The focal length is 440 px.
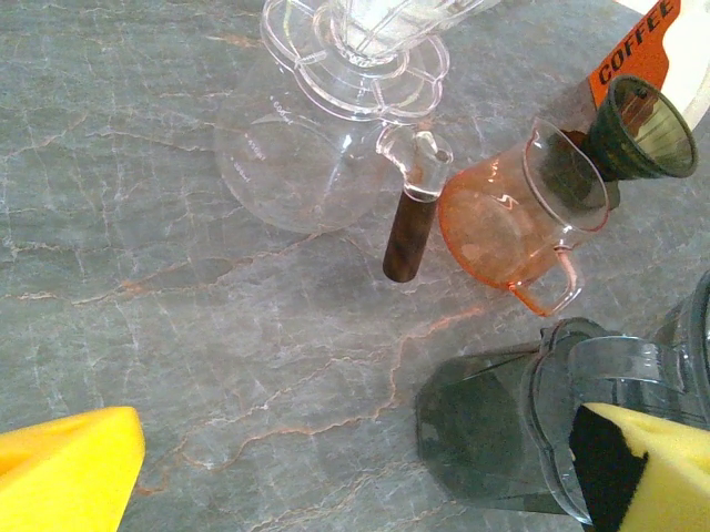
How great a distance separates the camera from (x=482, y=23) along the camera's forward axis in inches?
18.87

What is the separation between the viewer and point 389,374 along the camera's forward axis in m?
0.28

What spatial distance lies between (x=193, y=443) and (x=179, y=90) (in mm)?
225

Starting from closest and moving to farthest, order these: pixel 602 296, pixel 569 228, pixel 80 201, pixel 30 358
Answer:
pixel 30 358
pixel 80 201
pixel 569 228
pixel 602 296

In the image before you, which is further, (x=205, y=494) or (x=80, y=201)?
(x=80, y=201)

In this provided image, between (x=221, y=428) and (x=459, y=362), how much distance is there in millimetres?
148

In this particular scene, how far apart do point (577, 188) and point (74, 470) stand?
0.31m

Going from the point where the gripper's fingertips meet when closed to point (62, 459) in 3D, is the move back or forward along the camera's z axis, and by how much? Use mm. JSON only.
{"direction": "back", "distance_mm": 22}

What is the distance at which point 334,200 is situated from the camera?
0.31 m

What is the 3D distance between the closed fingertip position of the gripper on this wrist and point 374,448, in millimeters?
179

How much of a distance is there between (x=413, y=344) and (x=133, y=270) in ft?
0.58

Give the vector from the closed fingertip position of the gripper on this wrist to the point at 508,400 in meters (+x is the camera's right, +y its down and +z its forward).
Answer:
(0.075, 0.029, 0.114)

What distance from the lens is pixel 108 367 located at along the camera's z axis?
0.22m

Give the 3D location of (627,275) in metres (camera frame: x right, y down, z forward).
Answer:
(0.268, 0.008, 0.417)

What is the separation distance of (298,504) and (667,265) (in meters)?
0.44

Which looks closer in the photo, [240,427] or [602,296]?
[240,427]

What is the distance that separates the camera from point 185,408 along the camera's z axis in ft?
0.74

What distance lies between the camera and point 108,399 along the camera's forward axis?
0.21m

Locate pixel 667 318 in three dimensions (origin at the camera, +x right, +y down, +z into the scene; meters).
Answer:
(0.114, 0.018, 0.155)

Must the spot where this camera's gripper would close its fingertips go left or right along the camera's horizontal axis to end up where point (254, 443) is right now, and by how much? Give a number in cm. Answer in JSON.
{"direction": "left", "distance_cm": 5.2}

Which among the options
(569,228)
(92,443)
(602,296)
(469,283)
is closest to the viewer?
(92,443)

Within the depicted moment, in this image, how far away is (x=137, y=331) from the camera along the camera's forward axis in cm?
22.9

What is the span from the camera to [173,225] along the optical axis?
0.26m

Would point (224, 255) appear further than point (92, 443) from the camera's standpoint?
Yes

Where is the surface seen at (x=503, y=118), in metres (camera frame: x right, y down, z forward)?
(0.152, -0.148, 0.429)

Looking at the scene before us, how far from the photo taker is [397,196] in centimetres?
33.7

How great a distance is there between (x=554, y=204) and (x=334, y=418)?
188mm
